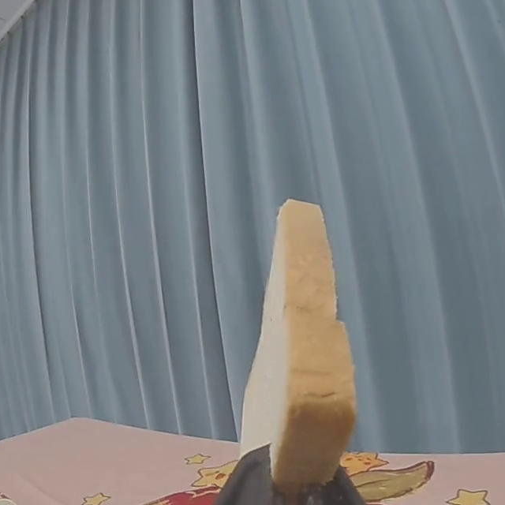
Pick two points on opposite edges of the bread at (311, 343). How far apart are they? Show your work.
True size: about 5.6 cm
Opposite edges: (284, 494), (329, 247)
Size in the image = sqrt((329 - 284)^2 + (494 - 247)^2) = 251 px
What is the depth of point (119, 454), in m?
0.567
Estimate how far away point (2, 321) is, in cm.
207.1
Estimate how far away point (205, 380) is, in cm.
123.5
